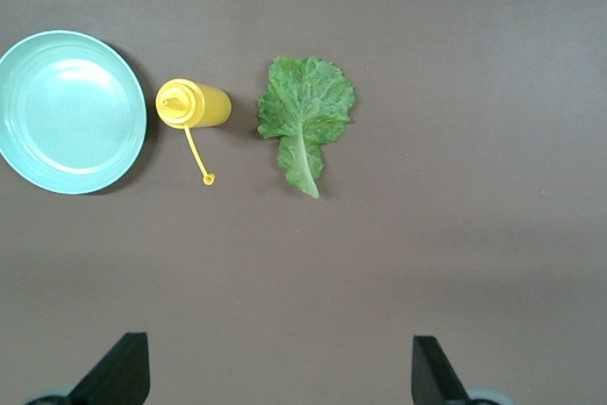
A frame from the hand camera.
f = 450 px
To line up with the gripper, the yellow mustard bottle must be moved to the right in this image.
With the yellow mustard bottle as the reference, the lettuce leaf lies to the right in the picture.
